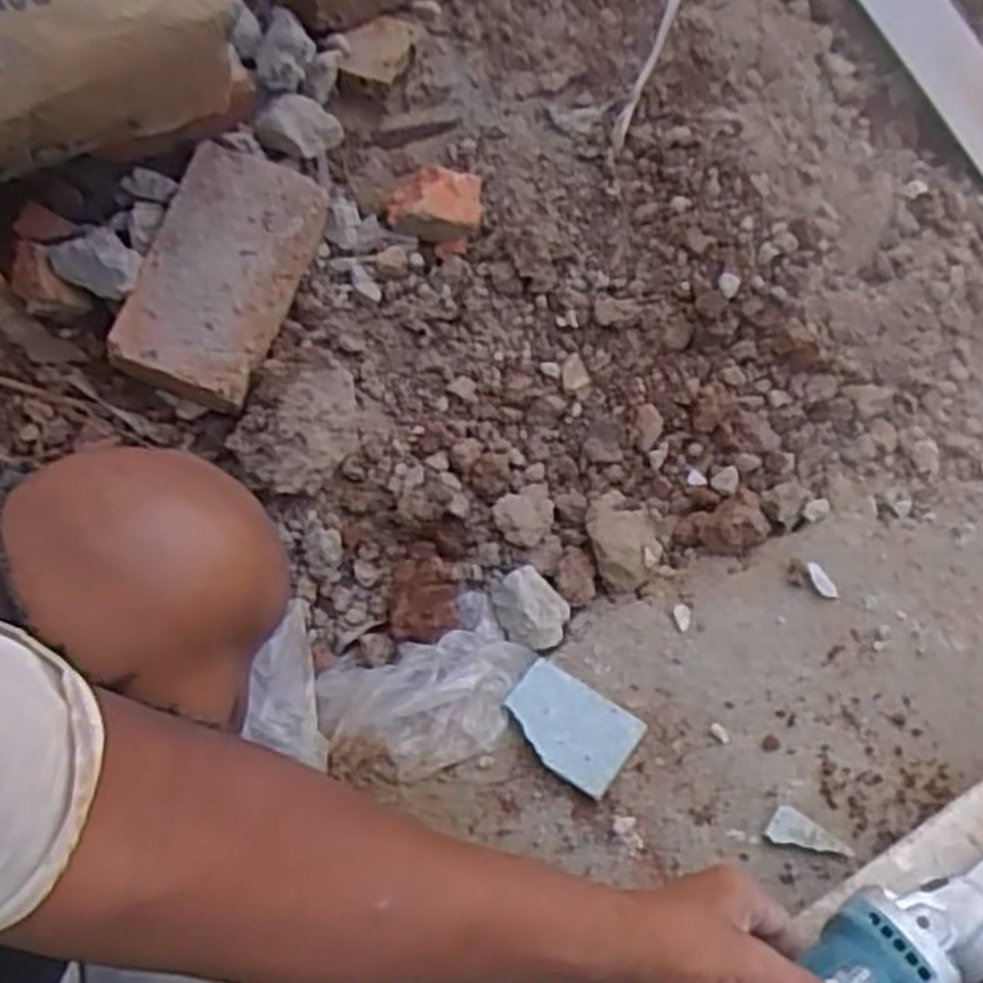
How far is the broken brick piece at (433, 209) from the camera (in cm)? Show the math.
Endpoints: (384, 204), (483, 205)
Real size: about 8.5 cm
Size in pixels = sqrt((483 - 384)^2 + (205 - 204)^2) = 99 px
Focal length: about 960 px
Distance = focal length * real size / size in pixels = 960 * 8.5 / 99 = 82.4 cm
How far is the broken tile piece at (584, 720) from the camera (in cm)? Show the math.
Endpoints: (512, 688), (625, 763)
Real size: about 10.3 cm
Size in pixels = sqrt((625 - 512)^2 + (763 - 688)^2) = 136 px
Distance = focal length * real size / size in pixels = 960 * 10.3 / 136 = 72.7 cm
